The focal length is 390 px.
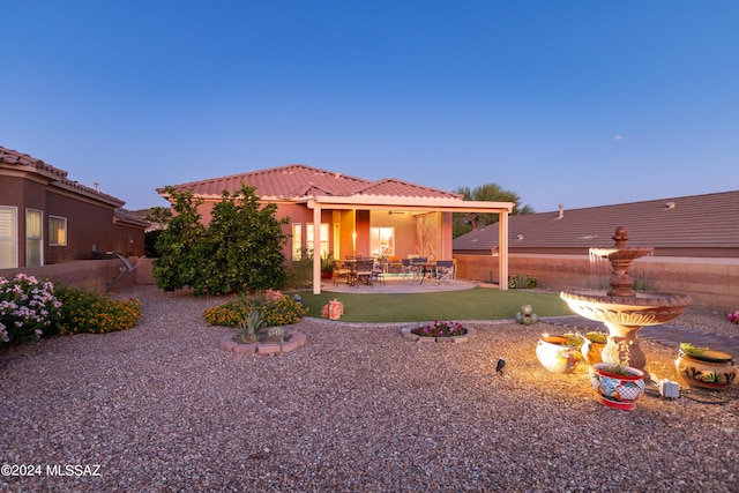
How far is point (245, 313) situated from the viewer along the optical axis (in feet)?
26.2

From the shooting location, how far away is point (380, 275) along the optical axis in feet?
54.1

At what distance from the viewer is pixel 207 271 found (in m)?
11.1

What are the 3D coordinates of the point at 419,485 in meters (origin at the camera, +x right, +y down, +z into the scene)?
(0.35, 1.68, 2.72)

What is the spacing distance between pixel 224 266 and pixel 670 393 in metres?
10.3

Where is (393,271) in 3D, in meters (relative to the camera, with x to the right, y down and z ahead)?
(1.11, 1.19, 18.16)

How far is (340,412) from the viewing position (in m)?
3.96

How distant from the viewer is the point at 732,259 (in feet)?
33.8

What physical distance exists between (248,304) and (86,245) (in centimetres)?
990

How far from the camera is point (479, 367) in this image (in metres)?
5.45

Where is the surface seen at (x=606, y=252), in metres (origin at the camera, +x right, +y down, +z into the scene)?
(3.23, 0.08, 5.28)

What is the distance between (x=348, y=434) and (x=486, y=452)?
1.19 m

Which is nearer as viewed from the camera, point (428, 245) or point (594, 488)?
point (594, 488)

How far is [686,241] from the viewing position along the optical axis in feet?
40.0

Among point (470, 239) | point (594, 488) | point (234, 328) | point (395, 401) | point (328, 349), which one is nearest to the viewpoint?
point (594, 488)

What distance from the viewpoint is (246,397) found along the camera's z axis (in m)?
4.34

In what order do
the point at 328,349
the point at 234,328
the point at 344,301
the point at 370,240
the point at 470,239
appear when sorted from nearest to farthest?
the point at 328,349
the point at 234,328
the point at 344,301
the point at 370,240
the point at 470,239

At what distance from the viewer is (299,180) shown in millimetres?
18438

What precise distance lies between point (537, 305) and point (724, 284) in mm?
4430

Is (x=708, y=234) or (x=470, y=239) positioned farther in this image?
(x=470, y=239)

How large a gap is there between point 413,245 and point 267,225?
945cm

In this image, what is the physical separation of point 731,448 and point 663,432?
0.46 m
